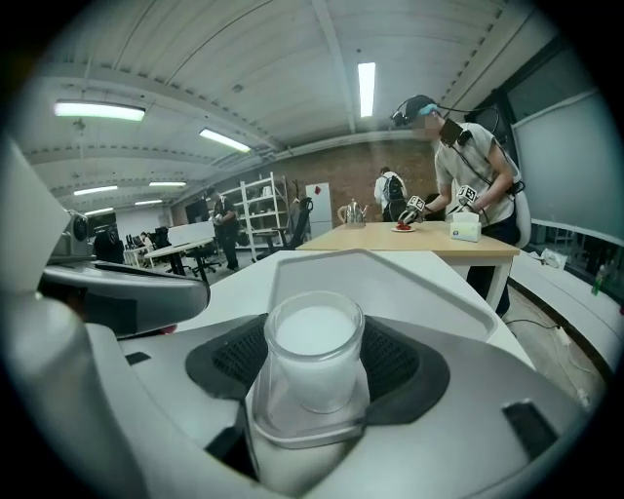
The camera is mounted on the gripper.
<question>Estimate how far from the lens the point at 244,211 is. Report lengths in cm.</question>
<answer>roughly 398 centimetres</answer>
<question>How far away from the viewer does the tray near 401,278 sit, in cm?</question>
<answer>roughly 26 centimetres</answer>
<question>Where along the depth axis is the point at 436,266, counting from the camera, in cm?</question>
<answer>roughly 31 centimetres</answer>
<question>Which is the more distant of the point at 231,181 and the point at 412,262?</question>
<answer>the point at 231,181</answer>
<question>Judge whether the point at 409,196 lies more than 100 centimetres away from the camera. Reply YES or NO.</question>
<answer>YES</answer>
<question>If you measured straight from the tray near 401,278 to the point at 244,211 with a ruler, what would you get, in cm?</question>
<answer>roughly 444 centimetres</answer>
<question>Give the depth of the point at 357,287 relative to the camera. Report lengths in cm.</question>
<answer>roughly 26 centimetres</answer>
